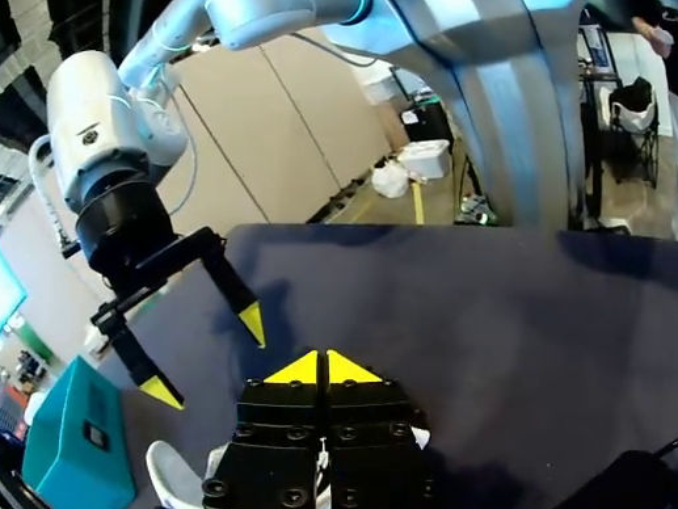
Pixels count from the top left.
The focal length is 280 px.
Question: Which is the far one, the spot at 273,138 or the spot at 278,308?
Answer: spot at 273,138

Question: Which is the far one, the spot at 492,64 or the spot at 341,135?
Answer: spot at 341,135

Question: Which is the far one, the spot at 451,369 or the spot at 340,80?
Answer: spot at 340,80

